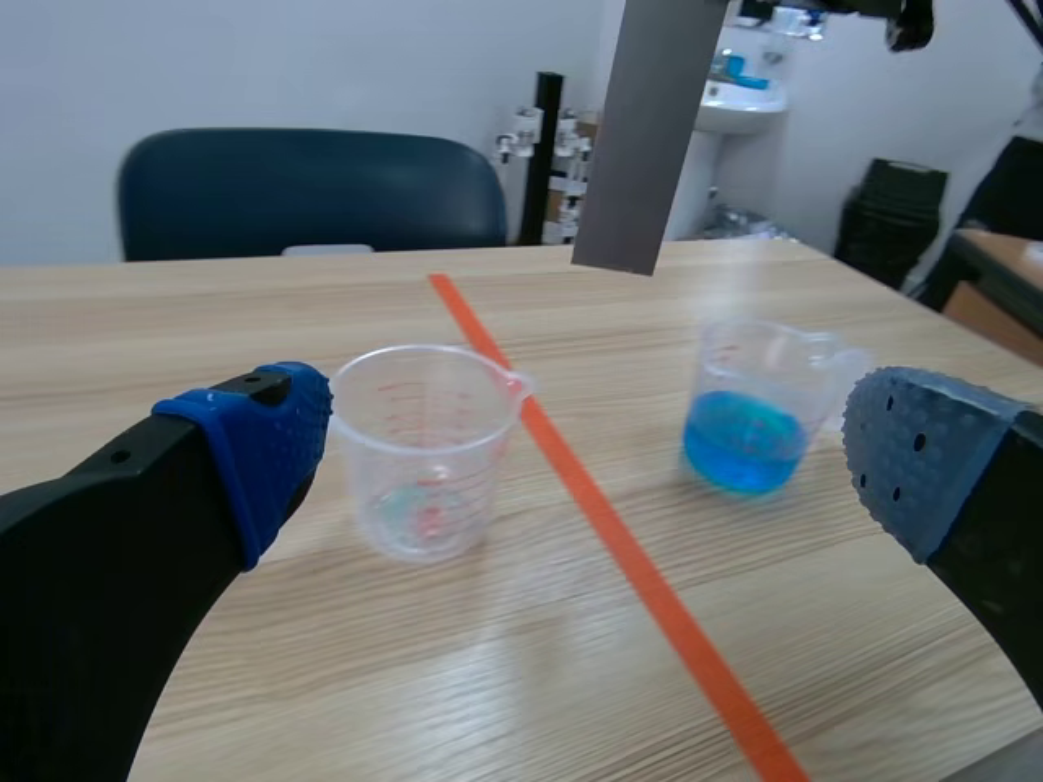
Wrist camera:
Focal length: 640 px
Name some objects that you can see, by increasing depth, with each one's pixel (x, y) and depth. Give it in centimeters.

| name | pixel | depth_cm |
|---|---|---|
| orange tape strip | [765, 750] | 27.3 |
| clear plastic measuring cup | [422, 432] | 36.9 |
| clear plastic measuring cup | [765, 390] | 37.6 |
| dark blue chair | [199, 193] | 70.0 |
| black trash bin | [890, 219] | 231.2 |
| white sink | [726, 108] | 233.9 |

